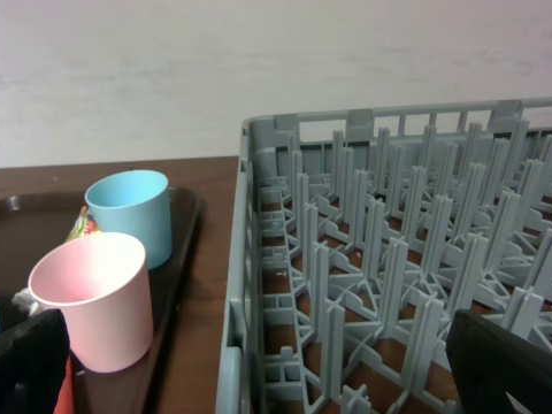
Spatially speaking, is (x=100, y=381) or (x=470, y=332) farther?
(x=100, y=381)

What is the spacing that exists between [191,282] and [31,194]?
306 millimetres

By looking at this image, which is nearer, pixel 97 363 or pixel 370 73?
pixel 97 363

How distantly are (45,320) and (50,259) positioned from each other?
206 millimetres

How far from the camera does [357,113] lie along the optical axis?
0.476m

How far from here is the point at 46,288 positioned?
9.76 inches

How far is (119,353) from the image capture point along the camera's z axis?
0.259 metres

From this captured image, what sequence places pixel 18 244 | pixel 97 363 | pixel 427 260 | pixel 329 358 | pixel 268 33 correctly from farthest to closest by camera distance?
pixel 268 33 > pixel 18 244 > pixel 427 260 > pixel 97 363 > pixel 329 358

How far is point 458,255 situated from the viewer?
344 millimetres

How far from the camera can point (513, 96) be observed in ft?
1.889

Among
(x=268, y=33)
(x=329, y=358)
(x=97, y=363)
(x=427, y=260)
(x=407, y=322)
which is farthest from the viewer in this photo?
(x=268, y=33)

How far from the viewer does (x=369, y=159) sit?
0.487 meters

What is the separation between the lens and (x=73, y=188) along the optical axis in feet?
1.790

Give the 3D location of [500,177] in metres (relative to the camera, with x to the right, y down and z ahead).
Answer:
(0.267, -0.035, 0.453)

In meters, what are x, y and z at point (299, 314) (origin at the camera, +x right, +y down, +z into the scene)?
(0.018, 0.086, 0.299)

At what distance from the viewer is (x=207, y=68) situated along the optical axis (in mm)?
554

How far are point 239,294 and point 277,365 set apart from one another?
89 mm

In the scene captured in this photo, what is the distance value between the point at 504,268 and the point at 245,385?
10.50 inches

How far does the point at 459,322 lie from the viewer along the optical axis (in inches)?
3.41

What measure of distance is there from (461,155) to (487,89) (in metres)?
0.175

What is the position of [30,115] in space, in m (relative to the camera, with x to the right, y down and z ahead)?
(-0.402, -0.150, 0.588)

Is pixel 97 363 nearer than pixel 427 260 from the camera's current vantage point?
Yes

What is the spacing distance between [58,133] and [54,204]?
168 millimetres
